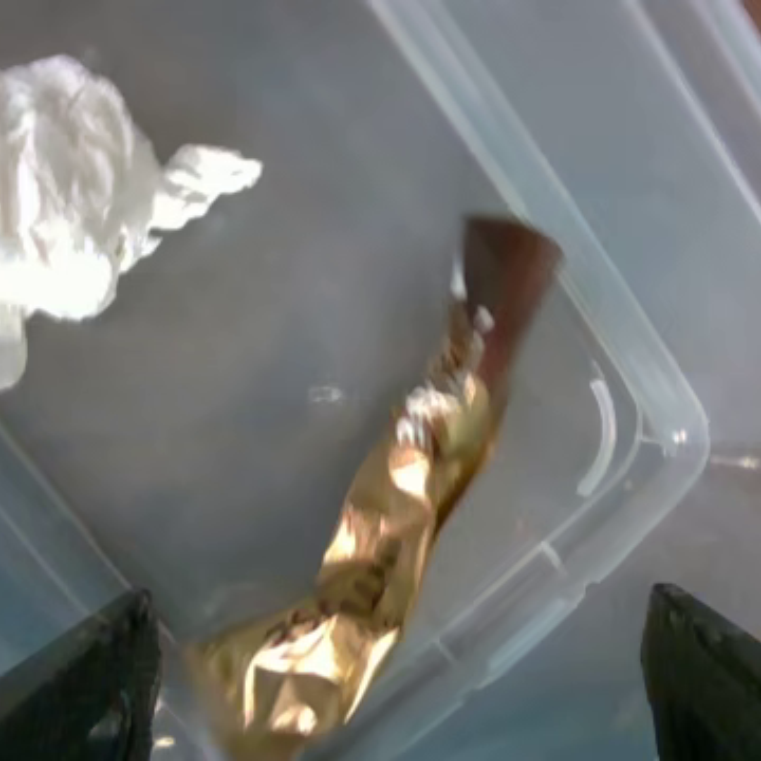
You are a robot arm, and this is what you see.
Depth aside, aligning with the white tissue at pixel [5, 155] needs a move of 9.0 centimetres left and 5.1 centimetres up.
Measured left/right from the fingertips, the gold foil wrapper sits 3.0 centimetres left.
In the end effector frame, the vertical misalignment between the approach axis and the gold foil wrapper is 6.9 centimetres down.
